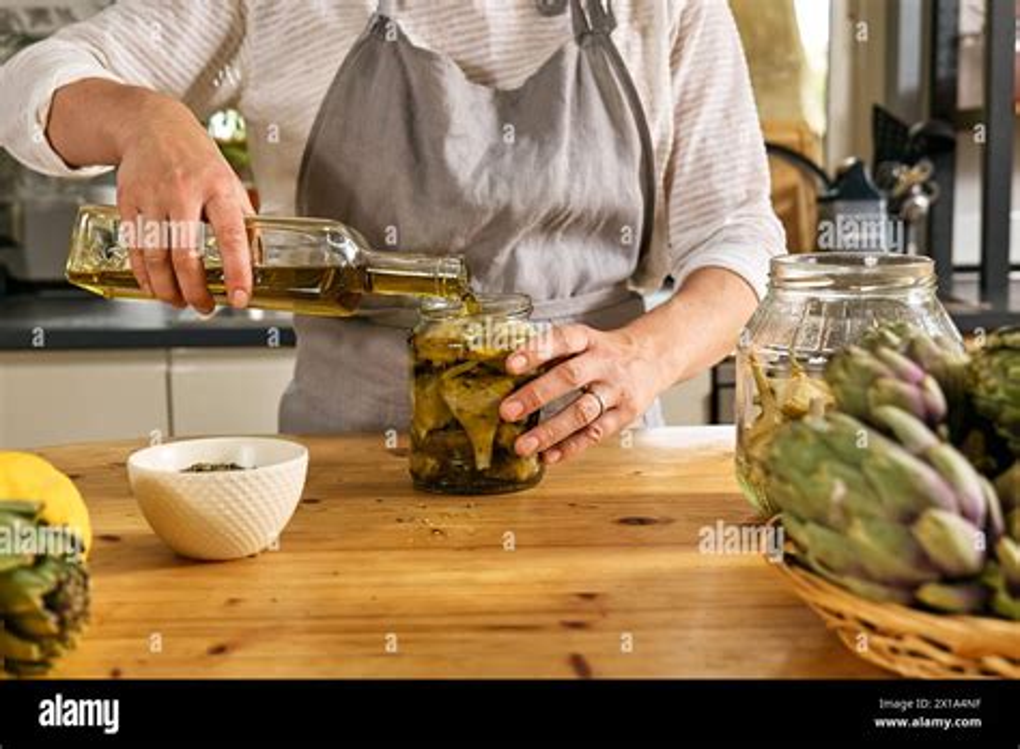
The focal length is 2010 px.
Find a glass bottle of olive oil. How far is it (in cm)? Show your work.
Position in the image: (278, 261)
Opposite edges: (72, 248), (468, 278)
Apparent size = sqrt((468 - 72)^2 + (278 - 248)^2) = 397 px
Actual size: about 28.4 cm
Distance from the camera = focal length * actual size / apparent size = 2010 * 28.4 / 397 = 143.8 cm
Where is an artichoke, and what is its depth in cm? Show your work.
Position in the image: (885, 509)
Opposite edges: (775, 437), (986, 590)
Apparent size = sqrt((986 - 775)^2 + (590 - 437)^2) = 261 px
Actual size: about 13.3 cm
Distance from the camera = focal length * actual size / apparent size = 2010 * 13.3 / 261 = 102.4 cm
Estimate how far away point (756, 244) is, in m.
1.73
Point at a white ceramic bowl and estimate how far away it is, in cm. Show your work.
Position in the image: (218, 493)
Opposite edges: (136, 498), (302, 487)
Apparent size = sqrt((302 - 136)^2 + (498 - 487)^2) = 166 px
Actual size: about 10.4 cm
Distance from the camera = focal length * actual size / apparent size = 2010 * 10.4 / 166 = 125.9 cm
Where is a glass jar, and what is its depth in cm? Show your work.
Position in the image: (816, 334)
Opposite edges: (737, 476), (898, 255)
Apparent size = sqrt((898 - 737)^2 + (476 - 255)^2) = 273 px
Actual size: about 17.8 cm
Distance from the camera = focal length * actual size / apparent size = 2010 * 17.8 / 273 = 131.1 cm
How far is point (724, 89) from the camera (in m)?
1.79
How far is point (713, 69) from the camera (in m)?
1.79
